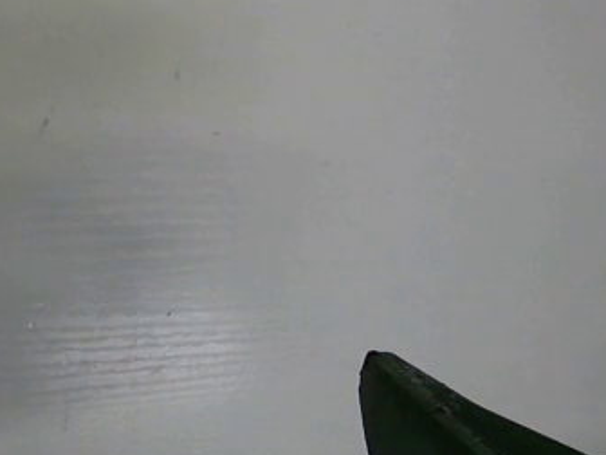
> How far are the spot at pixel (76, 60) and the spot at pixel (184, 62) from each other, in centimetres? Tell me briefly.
~4.0 centimeters
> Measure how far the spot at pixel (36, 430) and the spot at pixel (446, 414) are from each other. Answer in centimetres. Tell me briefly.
Best guess: 18.7 centimeters.
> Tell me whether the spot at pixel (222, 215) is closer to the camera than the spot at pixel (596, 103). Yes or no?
yes
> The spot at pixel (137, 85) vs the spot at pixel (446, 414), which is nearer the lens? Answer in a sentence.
The spot at pixel (446, 414) is closest.
